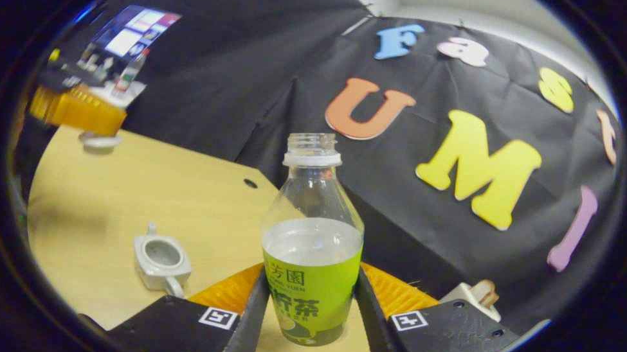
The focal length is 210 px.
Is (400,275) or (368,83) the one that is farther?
(368,83)

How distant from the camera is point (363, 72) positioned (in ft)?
2.744

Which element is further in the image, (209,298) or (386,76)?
(386,76)

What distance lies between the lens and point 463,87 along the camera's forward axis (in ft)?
1.833

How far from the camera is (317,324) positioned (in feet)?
0.346

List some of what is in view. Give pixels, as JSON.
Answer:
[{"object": "bench", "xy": [96, 214]}, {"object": "water bottle", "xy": [313, 240]}, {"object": "teapot lid", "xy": [99, 141]}]

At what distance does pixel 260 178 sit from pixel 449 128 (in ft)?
2.503

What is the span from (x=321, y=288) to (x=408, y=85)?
860mm

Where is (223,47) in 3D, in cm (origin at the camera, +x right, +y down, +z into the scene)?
(-44.2, -71.0, 73.9)

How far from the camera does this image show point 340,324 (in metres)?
0.118

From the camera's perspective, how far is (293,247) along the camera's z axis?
98 mm

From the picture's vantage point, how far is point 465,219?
445mm

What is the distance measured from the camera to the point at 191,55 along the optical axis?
753mm

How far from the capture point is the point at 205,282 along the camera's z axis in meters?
0.232

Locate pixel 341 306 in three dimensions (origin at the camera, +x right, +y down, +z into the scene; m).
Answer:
(0.018, 0.097, 0.108)

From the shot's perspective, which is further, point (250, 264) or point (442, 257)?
point (442, 257)

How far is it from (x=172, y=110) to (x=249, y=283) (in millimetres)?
1040

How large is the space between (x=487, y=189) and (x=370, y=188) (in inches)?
14.87
